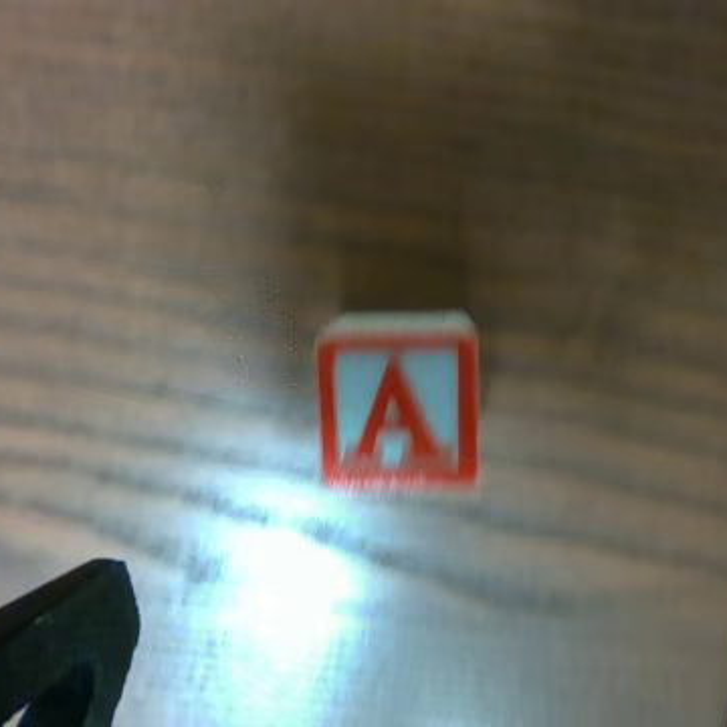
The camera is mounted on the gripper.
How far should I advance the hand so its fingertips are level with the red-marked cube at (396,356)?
3.7cm

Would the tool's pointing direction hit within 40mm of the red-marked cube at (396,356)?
yep

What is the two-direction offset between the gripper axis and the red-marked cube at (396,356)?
0.5cm to the left, 2.1cm up

